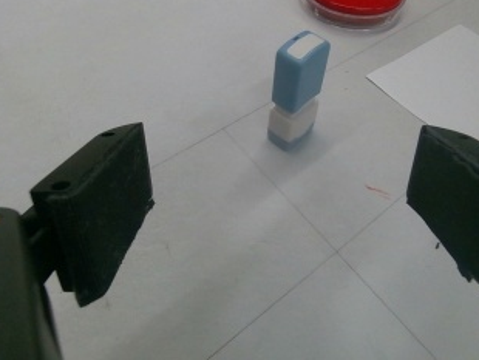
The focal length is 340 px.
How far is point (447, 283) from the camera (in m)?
0.150
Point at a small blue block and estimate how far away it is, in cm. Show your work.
Location: (302, 54)
Endpoints: (289, 112), (308, 32)
Size in the image = √((308 - 289)² + (112 - 32)²) = 82 px
Physical size ≈ 3.5 cm
Depth = focal length · physical size / size in the image = 340 · 3.5 / 82 = 14.5 cm
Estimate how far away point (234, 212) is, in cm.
16.5
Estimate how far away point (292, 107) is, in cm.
15.7
